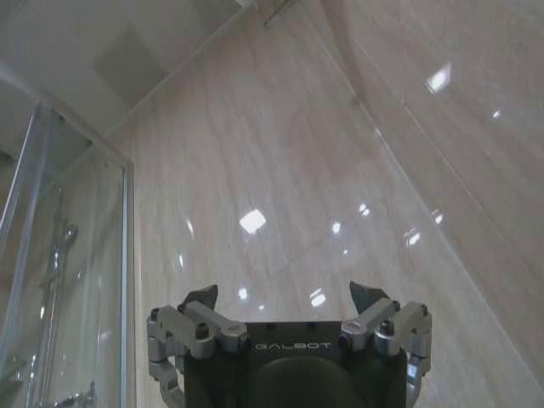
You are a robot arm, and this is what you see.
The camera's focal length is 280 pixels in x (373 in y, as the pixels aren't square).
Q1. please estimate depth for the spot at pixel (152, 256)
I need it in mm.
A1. Estimated at 1026 mm.

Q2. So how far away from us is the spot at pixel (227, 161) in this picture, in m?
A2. Its depth is about 1.057 m.

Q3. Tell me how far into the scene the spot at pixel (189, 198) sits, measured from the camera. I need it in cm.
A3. Close to 106.5 cm.

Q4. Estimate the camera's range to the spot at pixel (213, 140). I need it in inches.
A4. Its depth is about 44.9 in.

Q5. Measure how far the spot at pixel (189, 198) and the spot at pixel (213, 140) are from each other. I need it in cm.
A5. Roughly 21.0 cm in a straight line.

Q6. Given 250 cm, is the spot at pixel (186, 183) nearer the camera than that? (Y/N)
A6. Y

